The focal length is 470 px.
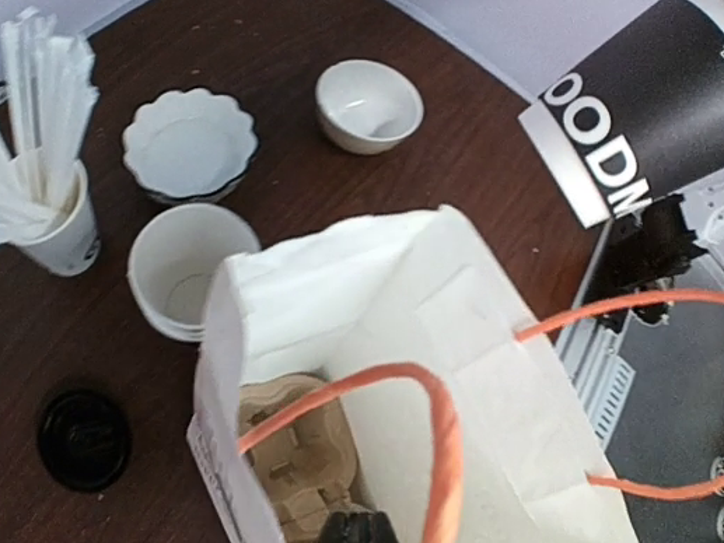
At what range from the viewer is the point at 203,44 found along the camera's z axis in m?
0.537

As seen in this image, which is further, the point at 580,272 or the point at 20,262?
the point at 580,272

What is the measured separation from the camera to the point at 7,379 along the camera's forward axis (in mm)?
345

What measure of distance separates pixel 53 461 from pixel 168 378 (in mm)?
132

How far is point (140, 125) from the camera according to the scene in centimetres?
43.4

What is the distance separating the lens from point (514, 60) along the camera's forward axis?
2.267ft

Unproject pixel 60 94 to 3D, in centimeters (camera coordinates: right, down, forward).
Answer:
(-19.2, -11.6, 24.6)

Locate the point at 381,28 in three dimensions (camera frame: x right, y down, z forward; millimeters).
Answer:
(30, -357, 631)

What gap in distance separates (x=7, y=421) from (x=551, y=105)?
0.477 meters

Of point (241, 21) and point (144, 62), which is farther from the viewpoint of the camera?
point (241, 21)

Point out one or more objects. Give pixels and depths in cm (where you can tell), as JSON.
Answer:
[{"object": "brown moulded-pulp cup carrier", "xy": [291, 463], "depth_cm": 32.3}, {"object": "white scalloped dish", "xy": [189, 146], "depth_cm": 46.9}, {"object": "orange cord handle", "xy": [437, 498]}, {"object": "flat black plastic lid", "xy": [83, 438], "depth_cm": 34.4}]

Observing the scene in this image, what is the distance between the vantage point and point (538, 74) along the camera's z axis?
68.3 cm

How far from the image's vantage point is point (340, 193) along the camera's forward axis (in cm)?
50.8

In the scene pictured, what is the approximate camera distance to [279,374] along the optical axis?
1.013 ft

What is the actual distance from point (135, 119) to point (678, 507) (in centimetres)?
84.3

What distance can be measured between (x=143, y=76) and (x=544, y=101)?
492 mm

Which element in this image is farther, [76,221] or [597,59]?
[76,221]

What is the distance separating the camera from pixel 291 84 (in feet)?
1.796
